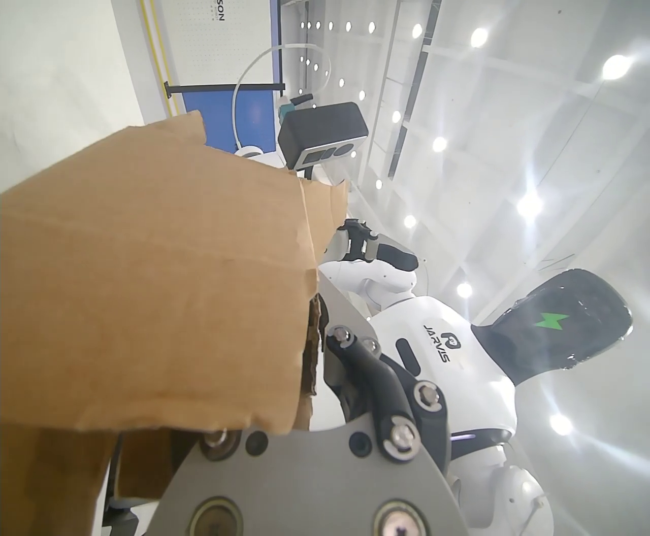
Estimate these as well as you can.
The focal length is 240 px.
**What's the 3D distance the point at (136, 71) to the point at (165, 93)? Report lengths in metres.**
Roughly 0.63 m

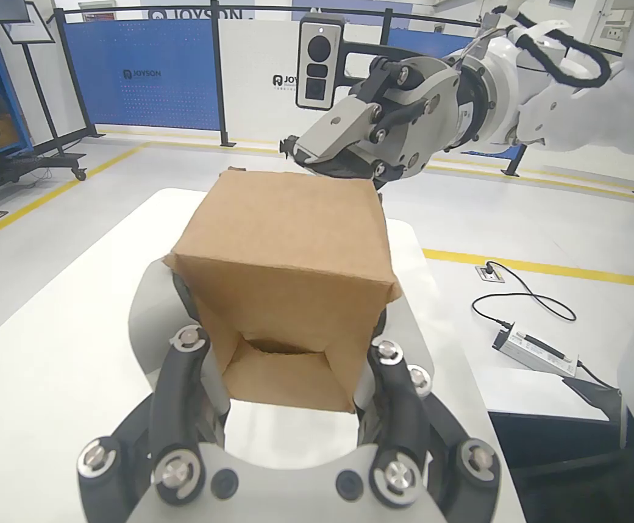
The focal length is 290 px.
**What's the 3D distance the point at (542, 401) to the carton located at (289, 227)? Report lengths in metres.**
Roughly 0.78 m

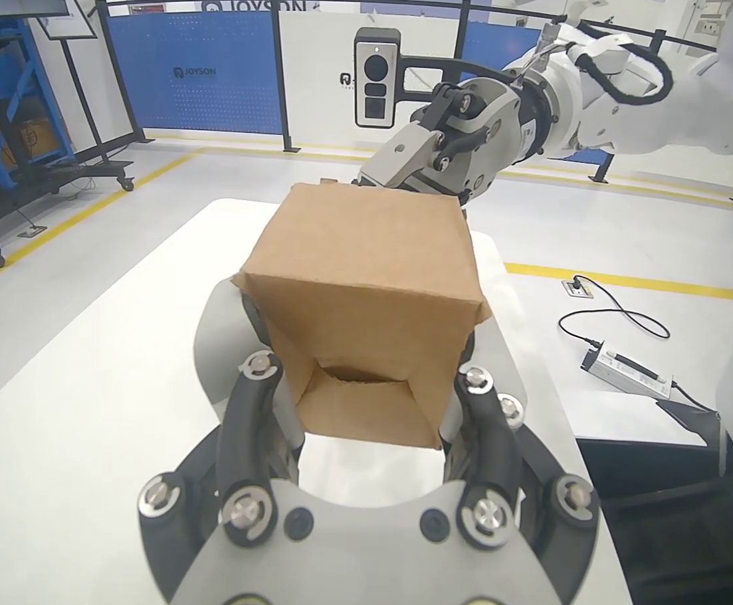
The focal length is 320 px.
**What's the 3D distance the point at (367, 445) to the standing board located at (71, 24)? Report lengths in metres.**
Roughly 3.18 m

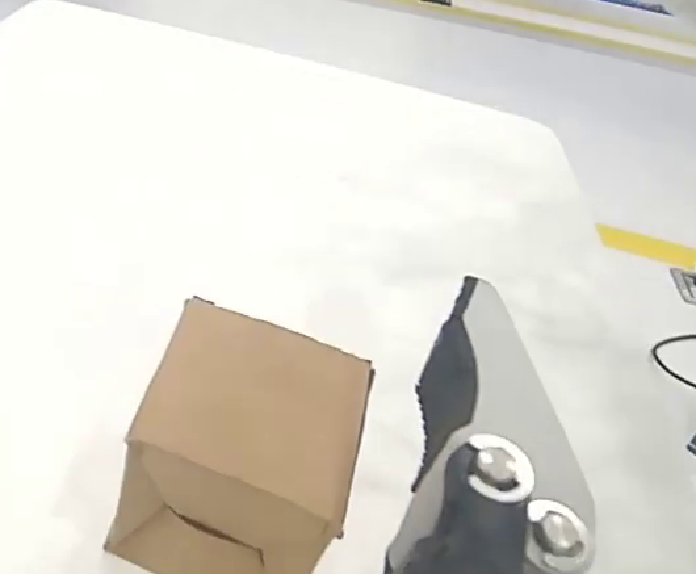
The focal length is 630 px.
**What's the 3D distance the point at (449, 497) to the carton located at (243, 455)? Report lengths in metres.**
Roughly 0.14 m

